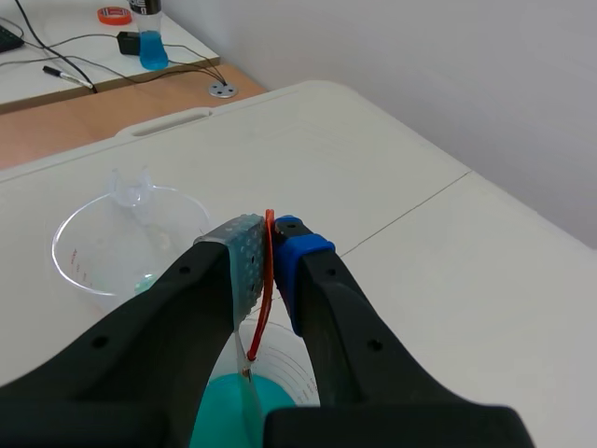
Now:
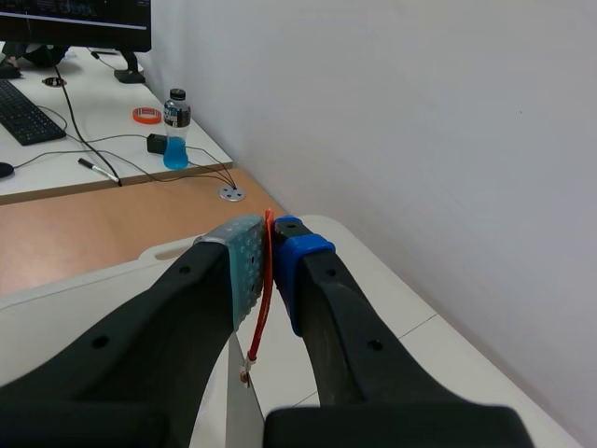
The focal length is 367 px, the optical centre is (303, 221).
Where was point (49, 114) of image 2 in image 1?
[2, 22]
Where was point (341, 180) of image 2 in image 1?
[344, 48]
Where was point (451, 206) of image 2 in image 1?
[479, 48]
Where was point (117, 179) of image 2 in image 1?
[90, 85]
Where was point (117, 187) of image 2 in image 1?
[92, 94]
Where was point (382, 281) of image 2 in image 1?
[404, 142]
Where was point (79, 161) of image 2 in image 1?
[44, 69]
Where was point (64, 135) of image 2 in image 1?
[22, 43]
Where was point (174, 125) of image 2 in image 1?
[143, 12]
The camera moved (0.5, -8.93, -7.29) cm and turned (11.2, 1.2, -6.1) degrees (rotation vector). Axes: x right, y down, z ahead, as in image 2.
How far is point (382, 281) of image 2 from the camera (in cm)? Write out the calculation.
Same point in image 1: (404, 142)
Lens distortion: small
With the camera's turn undone = (404, 142) rotated by (-11.2, -1.2, 6.1) degrees = (398, 225)
Disparity in y = 225 - 281 = -56 px
Pixels from centre = 225 - 221 = 4 px
Depth = (focal length * move down - pixels from centre * move ahead) / disparity = (367 * (-8.93) - 4 * (-7.29)) / (-56) = (-3277.31 - (-29.16)) / (-56) = -3248.15 / (-56) = 58.0 cm
